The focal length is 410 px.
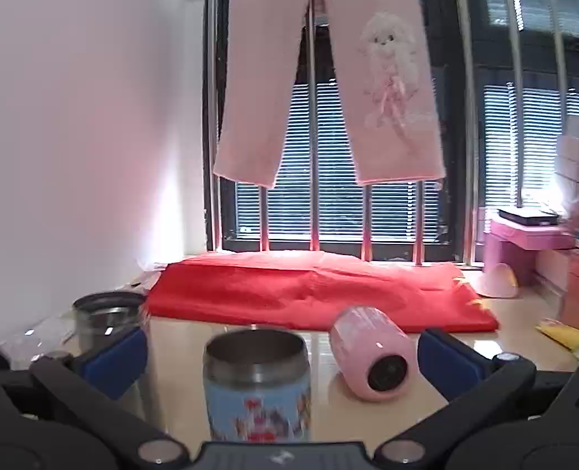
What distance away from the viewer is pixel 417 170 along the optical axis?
2.844ft

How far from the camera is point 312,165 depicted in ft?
3.327

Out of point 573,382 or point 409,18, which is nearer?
point 573,382

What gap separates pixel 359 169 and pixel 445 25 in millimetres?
463

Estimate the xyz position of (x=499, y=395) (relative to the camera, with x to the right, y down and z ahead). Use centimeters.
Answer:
(4.2, 3.2, 7.1)

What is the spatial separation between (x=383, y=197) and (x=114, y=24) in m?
0.781

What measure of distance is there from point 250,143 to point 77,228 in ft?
1.405

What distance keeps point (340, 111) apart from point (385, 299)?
505 mm

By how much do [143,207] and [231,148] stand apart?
0.860 feet

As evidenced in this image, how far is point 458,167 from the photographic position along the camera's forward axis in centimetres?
99.3

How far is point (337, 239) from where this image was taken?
107.4 centimetres

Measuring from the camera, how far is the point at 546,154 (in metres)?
0.898

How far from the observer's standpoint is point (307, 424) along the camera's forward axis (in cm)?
29.4

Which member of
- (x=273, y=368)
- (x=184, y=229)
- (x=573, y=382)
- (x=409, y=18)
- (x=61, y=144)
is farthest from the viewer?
(x=184, y=229)

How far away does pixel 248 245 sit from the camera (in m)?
1.134

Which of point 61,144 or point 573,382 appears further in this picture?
point 61,144

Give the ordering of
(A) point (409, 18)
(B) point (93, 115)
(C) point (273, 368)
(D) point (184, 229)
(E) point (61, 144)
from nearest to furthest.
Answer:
(C) point (273, 368) → (E) point (61, 144) → (B) point (93, 115) → (A) point (409, 18) → (D) point (184, 229)

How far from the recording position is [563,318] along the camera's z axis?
562mm

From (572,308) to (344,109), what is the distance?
0.640 m

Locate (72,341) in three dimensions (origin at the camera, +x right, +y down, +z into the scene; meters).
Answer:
(-0.337, 0.167, 0.569)

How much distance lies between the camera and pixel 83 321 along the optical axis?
0.952 ft

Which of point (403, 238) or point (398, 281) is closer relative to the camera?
point (398, 281)

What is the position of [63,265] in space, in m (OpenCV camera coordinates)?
(-0.424, 0.059, 0.697)
